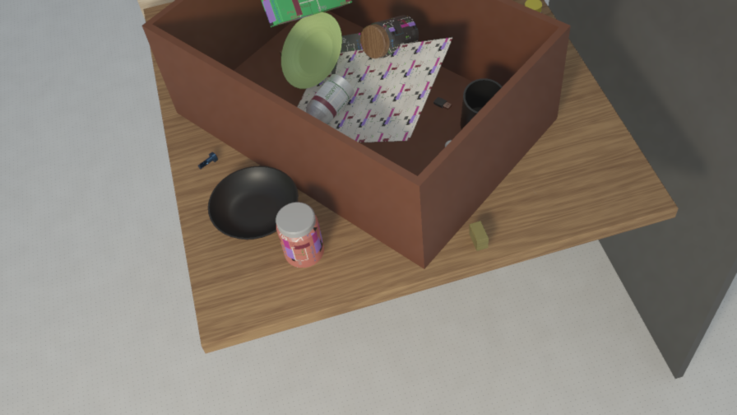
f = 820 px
Q1. Find the distance between the bowl near (251, 202) and the jar near (388, 36).
a) 0.4 metres b) 0.8 metres c) 0.1 metres d) 0.2 metres
A1. a)

Q2. What depth would a depth sensor at the camera report for the block near (479, 235)?
a) 1.3 metres b) 2.4 metres
A2. a)

Q3. Estimate depth: the bowl near (251, 202).
a) 0.6 metres b) 0.4 metres c) 1.4 metres d) 0.9 metres
A3. c)

Q4. Looking at this photo, what's the depth of the jar near (388, 36)?
a) 2.0 metres b) 4.1 metres c) 2.9 metres d) 1.4 metres
A4. d)

Q5. How far back from the lens is the surface at (171, 215)?
a) 1.2 metres b) 2.4 metres
A5. b)

Q6. Please tell me the depth of the surface at (310, 177) as seen from the camera.
a) 0.7 metres b) 1.4 metres c) 0.4 metres
A6. b)

Q7. Please determine how far apart the bottle near (330, 99) and the block near (479, 235) are.
a) 1.9 metres b) 0.3 metres c) 0.6 metres d) 1.1 metres
A7. b)

